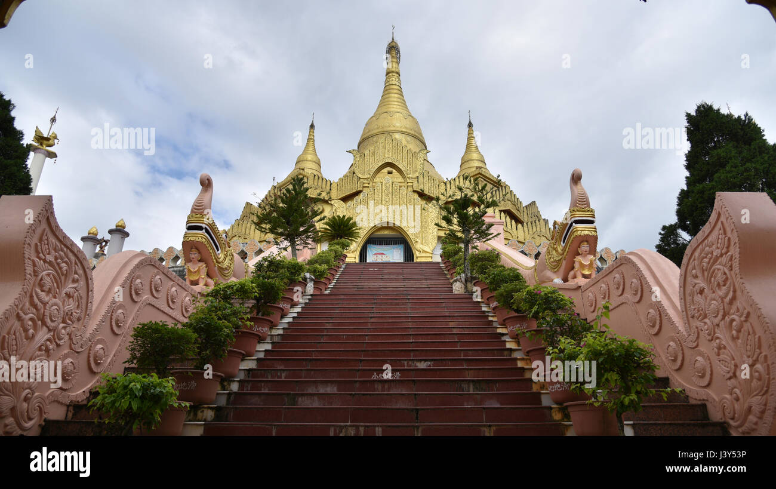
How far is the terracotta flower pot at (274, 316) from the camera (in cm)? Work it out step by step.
Opposite edges: (275, 304), (277, 326)
Real span: about 33.5 cm
Apparent span = sqrt((277 - 275)^2 + (326 - 304)^2) = 22 px
Focal length: about 430 px
Depth = focal length * real span / apparent span = 430 * 33.5 / 22 = 654.8 cm
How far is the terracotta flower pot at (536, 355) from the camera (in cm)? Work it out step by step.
Opposite edges: (525, 354), (545, 354)
Real span: about 21.1 cm
Apparent span = 545 - 525 = 20 px
Depth = focal length * real span / apparent span = 430 * 21.1 / 20 = 453.6 cm
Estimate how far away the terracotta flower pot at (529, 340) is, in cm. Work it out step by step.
Opposite edges: (519, 341), (543, 341)
Real span: about 27.1 cm
Apparent span = 543 - 519 = 24 px
Depth = focal length * real span / apparent span = 430 * 27.1 / 24 = 485.5 cm
